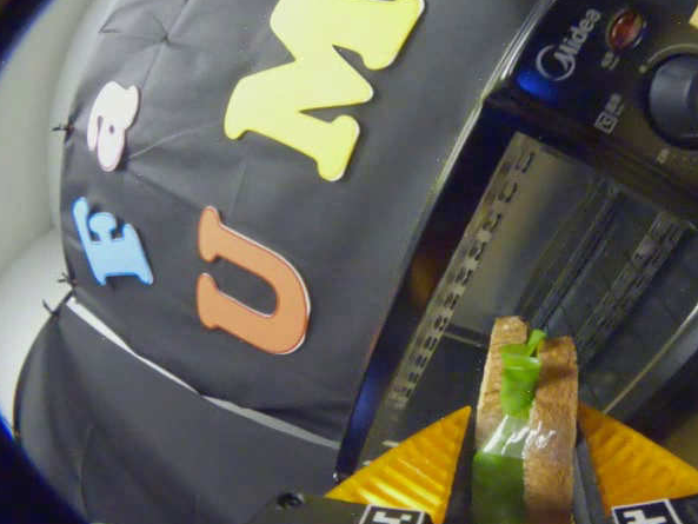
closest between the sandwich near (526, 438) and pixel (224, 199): the sandwich near (526, 438)
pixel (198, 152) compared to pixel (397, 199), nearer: pixel (397, 199)
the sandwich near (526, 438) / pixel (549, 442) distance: 0.8 centimeters
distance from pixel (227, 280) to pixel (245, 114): 38.2 centimeters
